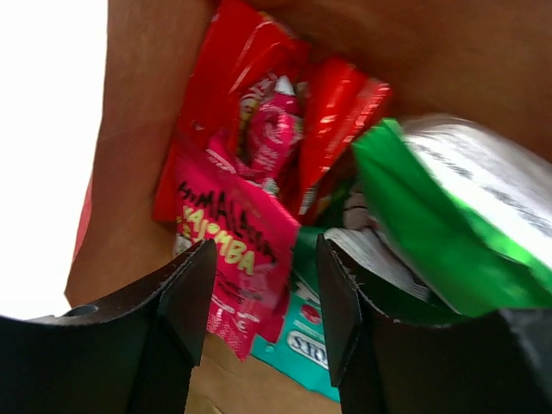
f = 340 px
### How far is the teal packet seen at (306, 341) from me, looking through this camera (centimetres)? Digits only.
23.1

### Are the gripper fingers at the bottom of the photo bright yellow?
No, the gripper fingers are black.

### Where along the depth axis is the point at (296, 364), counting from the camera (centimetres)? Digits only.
22.8

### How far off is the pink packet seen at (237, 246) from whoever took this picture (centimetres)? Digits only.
16.8

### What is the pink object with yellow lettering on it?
A pink packet.

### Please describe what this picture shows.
The picture shows a black two-fingered gripper over several colourful, shiny packets, including pink, red, green and teal ones, in what appears to be a brown container.

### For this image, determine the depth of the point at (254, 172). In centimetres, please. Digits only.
18.6

